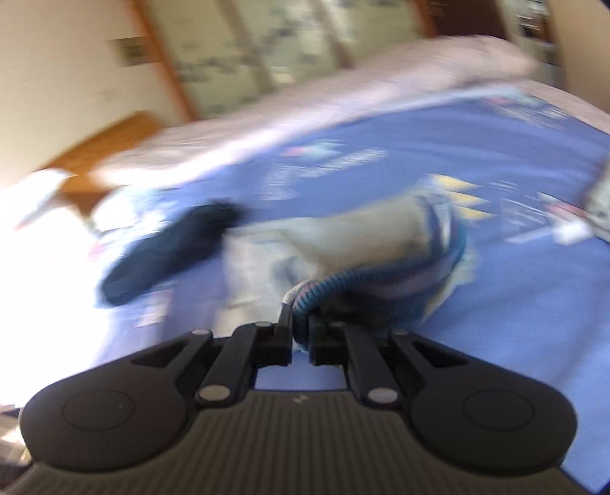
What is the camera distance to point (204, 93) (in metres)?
2.011

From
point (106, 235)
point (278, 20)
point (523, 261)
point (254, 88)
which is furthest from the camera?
point (254, 88)

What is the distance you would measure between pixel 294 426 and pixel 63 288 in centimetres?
98.6

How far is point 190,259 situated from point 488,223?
42.7 cm

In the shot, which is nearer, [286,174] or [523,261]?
[523,261]

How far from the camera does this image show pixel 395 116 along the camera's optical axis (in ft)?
2.117

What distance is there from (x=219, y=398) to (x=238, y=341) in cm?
2.9

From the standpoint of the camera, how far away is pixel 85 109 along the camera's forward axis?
1.196 meters

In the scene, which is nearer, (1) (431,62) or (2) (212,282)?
(2) (212,282)

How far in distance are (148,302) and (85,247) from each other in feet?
2.012

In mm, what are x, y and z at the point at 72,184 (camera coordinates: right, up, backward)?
(-1085, 286, -1016)

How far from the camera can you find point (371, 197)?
0.405 metres

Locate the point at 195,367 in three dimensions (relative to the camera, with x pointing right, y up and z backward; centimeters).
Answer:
(-2.9, -3.4, -7.0)

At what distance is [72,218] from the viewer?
772mm

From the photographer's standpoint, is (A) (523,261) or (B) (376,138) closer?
(A) (523,261)

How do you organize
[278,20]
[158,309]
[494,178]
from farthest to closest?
[278,20]
[158,309]
[494,178]

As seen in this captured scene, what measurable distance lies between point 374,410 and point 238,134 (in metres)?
1.012

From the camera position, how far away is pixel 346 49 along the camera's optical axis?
5.460 ft

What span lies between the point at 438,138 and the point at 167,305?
21.86 inches

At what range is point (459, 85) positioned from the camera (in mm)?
627

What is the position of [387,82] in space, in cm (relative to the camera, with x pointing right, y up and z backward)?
(24.8, 45.8, -68.6)

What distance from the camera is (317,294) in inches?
4.56

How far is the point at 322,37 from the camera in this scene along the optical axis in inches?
64.40
